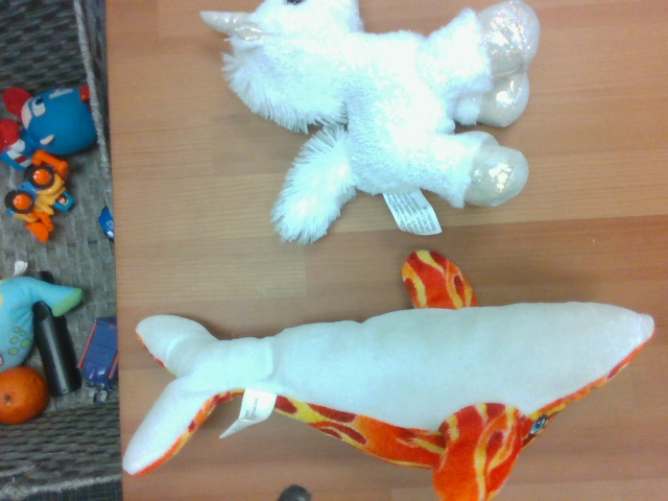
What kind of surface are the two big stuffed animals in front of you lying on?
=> A wooden surface
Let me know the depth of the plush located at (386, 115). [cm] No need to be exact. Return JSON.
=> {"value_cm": 38}
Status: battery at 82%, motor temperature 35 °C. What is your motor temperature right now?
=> My motor temperature is 35 °C.
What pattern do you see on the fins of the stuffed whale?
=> Flame-like orange, red and yellow
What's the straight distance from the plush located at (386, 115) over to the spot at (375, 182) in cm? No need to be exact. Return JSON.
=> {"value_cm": 4}
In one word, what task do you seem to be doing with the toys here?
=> Sorting
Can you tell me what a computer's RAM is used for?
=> RAM temporarily holds the data and programs that a computer is currently using.
